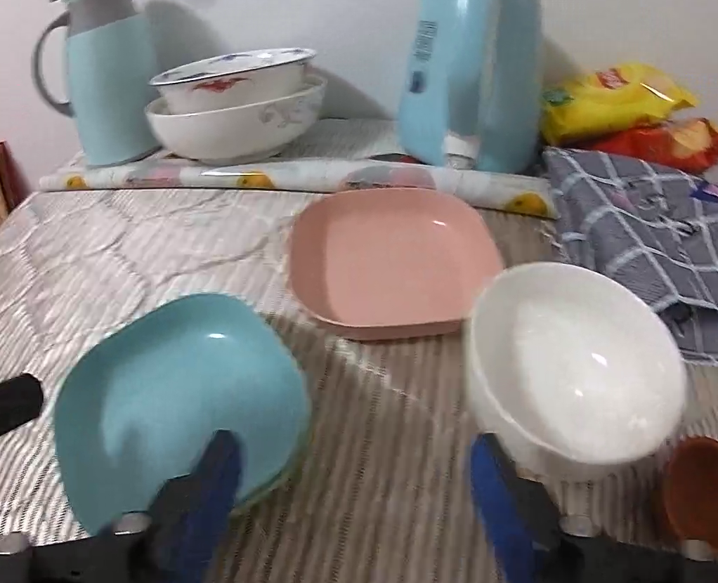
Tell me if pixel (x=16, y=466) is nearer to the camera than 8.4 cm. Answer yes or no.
no

